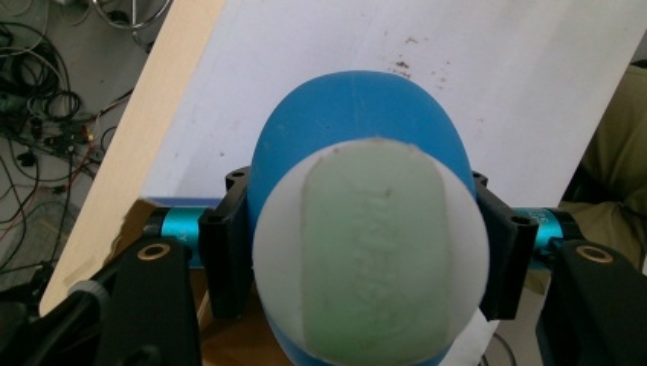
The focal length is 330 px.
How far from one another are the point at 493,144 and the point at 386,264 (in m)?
0.391

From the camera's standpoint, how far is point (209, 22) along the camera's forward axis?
1.565 ft

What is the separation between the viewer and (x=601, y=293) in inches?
2.40

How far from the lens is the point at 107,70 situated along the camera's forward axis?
4.080 ft

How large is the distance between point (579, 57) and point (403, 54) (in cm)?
20.1

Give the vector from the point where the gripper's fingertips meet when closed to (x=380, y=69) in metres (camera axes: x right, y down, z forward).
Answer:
(0.065, -0.151, 0.308)

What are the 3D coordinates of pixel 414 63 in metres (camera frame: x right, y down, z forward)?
(0.117, -0.150, 0.415)

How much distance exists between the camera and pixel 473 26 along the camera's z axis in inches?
15.91

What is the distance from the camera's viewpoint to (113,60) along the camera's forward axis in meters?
1.240

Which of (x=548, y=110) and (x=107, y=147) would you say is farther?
(x=107, y=147)

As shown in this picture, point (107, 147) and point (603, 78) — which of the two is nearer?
point (603, 78)

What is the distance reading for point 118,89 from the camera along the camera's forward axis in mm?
1233

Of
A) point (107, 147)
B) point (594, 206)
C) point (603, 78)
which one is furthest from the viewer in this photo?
point (107, 147)

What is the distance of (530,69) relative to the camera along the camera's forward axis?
1.287 ft

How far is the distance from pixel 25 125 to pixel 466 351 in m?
1.645

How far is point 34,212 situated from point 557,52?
5.407ft

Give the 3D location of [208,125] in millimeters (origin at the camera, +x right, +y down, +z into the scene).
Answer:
(-157, -78, 458)

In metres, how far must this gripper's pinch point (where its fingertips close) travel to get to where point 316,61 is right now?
0.363

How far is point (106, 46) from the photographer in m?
1.246

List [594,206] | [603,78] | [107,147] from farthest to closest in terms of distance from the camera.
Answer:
[107,147] → [594,206] → [603,78]

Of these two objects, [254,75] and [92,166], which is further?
[92,166]

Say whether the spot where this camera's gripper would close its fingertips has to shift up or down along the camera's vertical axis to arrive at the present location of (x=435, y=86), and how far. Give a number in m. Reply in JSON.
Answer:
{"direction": "up", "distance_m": 0.126}

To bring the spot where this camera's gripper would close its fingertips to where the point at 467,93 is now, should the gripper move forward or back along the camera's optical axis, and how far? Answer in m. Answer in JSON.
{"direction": "forward", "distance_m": 0.291}

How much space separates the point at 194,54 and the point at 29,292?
1320 mm

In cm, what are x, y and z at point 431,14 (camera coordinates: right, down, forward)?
(13.8, -21.1, 41.3)

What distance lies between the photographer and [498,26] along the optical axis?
0.399m

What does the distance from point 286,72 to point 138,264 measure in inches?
16.02
